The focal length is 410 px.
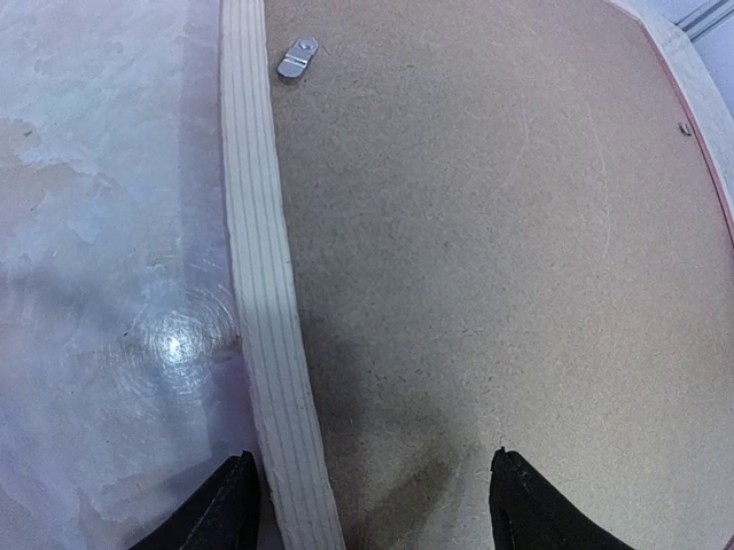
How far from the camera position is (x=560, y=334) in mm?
130

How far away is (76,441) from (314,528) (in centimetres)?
6.8

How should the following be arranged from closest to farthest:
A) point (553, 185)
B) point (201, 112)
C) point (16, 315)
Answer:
point (16, 315) < point (201, 112) < point (553, 185)

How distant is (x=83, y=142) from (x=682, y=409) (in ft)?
0.89

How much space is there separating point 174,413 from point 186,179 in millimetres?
66

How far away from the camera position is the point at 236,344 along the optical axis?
0.10 meters

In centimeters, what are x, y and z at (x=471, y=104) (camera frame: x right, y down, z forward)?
(4.0, -6.5, 14.2)

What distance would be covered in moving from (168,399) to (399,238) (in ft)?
0.26

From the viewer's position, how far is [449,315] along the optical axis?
119 millimetres

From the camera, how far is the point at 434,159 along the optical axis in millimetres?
130

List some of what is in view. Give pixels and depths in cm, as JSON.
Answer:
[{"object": "small metal turn clip", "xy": [297, 57], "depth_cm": 12.4}]

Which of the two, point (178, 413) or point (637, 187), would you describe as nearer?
point (178, 413)

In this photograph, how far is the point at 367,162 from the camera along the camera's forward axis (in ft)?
0.40

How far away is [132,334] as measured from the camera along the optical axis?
0.311 feet

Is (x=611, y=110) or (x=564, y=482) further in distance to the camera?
(x=611, y=110)

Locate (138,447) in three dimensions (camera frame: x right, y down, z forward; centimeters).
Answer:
(-6.1, 4.5, 8.8)

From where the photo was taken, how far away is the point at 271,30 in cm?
12.8

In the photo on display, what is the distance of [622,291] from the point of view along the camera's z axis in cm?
14.6
